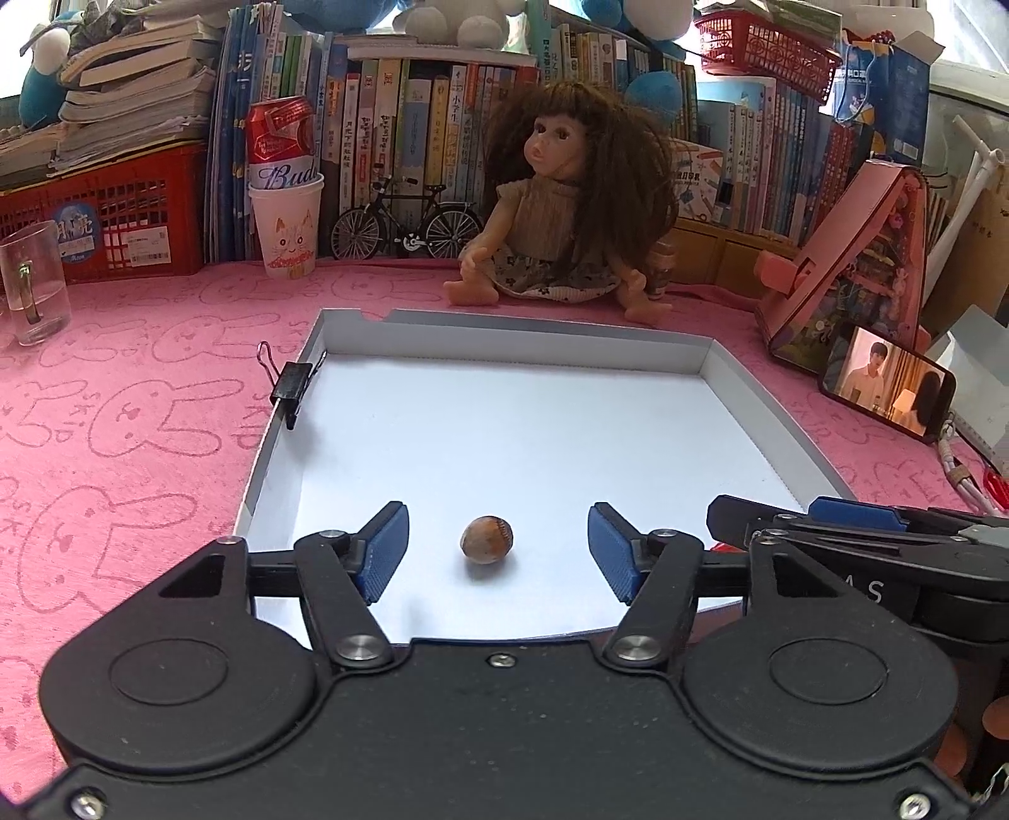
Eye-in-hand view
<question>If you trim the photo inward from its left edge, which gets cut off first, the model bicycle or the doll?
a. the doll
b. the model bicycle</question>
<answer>b</answer>
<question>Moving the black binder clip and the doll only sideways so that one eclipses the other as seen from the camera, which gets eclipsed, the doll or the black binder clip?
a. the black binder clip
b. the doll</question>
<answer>b</answer>
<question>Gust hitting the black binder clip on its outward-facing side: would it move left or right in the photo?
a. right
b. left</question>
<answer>a</answer>
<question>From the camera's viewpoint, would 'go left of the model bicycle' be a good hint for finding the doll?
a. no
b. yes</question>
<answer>a</answer>
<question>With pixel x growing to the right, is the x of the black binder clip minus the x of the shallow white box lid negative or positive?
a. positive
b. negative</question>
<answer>b</answer>
